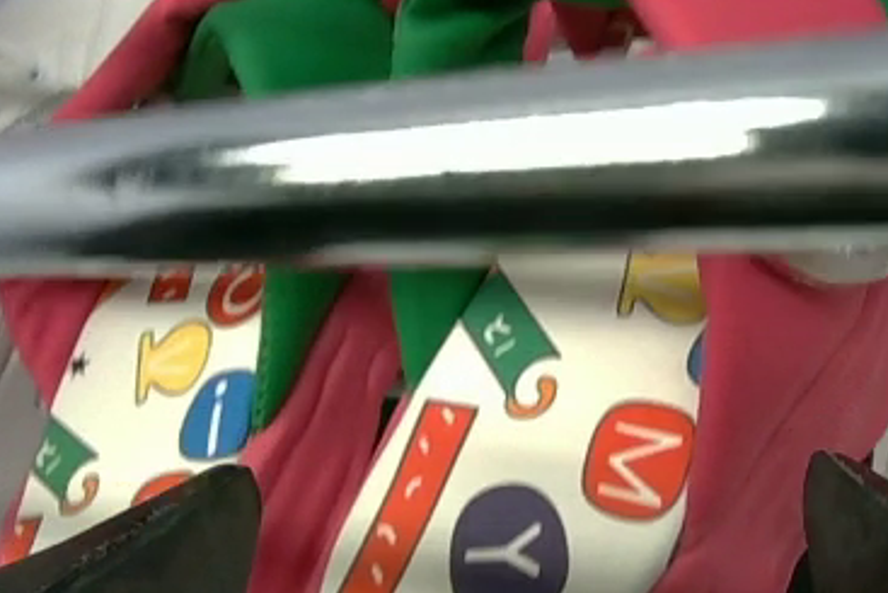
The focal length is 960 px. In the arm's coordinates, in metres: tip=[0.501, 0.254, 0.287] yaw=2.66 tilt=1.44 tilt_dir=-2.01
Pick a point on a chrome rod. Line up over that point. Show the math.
Chrome rod: at (560, 134)
Where the gripper would land: (583, 538)
Error right in the picture: about 0.042 m (as if seen from straight overhead; perspective puts the point's pixel left of the landing spot)
Error up in the picture: about -0.030 m (as if seen from straight overhead; perspective puts the point's pixel above the landing spot)
Picture right, in the arm's axes = (cos(yaw), sin(yaw)) = (cos(2.66), sin(2.66)) = (-0.886, 0.463)
Picture up, in the arm's axes = (-sin(yaw), cos(yaw)) = (-0.463, -0.886)
Move = error right * picture right + error up * picture up = 0.042 * (-0.886, 0.463) + (-0.030) * (-0.463, -0.886) = (-0.023, 0.046) m
Target = tip + move = (0.501, 0.254) + (-0.023, 0.046) = (0.478, 0.300) m
Distance to move = sqrt((-0.023)^2 + 0.046^2) = 0.051 m
Lined up before moving (within 0.02 m)? 0.051 >= 0.02, so no
